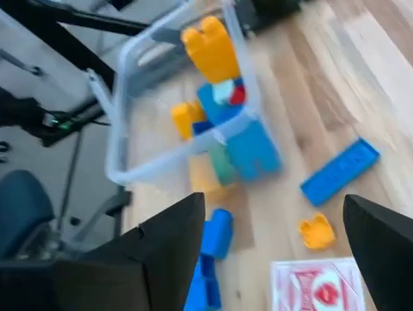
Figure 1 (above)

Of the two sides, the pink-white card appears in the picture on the right.
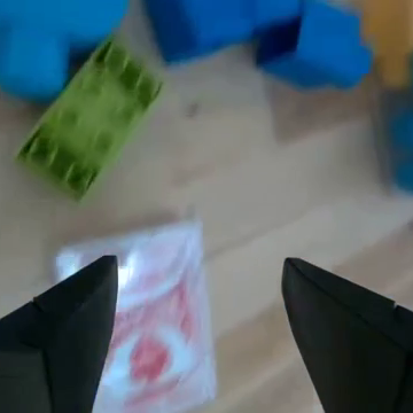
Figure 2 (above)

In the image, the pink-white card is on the left.
